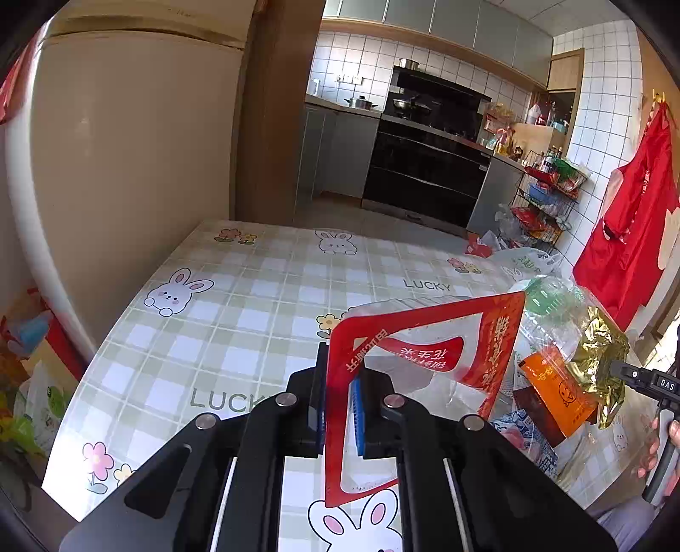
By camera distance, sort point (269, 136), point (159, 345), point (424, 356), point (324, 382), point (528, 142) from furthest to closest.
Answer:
point (528, 142)
point (269, 136)
point (159, 345)
point (424, 356)
point (324, 382)

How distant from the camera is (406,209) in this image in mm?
2010

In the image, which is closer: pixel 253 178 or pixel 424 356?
pixel 424 356

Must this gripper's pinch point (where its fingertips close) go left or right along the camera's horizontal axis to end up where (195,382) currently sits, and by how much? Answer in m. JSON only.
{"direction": "left", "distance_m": 0.139}

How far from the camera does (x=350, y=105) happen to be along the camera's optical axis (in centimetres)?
194.7

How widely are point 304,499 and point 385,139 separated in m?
2.030

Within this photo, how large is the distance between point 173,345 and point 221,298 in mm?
94

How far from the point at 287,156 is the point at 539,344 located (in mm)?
818

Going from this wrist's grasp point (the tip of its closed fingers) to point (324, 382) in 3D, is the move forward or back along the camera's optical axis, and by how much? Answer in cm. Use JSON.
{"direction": "back", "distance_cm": 4.1}

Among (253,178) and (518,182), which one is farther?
(518,182)

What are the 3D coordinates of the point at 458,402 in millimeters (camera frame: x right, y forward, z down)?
(78, 145, 79)

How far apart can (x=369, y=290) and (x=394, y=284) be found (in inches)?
2.05

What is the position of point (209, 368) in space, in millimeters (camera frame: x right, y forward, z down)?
(-130, 232, 87)

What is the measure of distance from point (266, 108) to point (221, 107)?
0.446 feet

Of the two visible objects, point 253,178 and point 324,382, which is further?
point 253,178

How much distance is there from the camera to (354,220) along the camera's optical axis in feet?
5.959

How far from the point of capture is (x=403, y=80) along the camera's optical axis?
1.730 m

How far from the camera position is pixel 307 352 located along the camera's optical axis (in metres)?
0.275

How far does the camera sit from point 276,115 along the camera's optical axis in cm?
58.5

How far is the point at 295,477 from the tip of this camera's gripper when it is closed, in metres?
0.132

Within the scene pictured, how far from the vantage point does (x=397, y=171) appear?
6.075ft

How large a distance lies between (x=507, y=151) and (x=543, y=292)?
1.986 meters

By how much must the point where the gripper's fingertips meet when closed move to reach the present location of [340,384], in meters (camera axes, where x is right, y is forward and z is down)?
(0.001, -0.037, 0.004)

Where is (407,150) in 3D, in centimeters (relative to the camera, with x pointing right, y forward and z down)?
(52.2, 173.6, -98.8)

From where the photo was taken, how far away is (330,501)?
10.6 cm

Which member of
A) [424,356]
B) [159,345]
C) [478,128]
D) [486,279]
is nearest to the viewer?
[424,356]

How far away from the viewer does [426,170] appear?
1797 mm
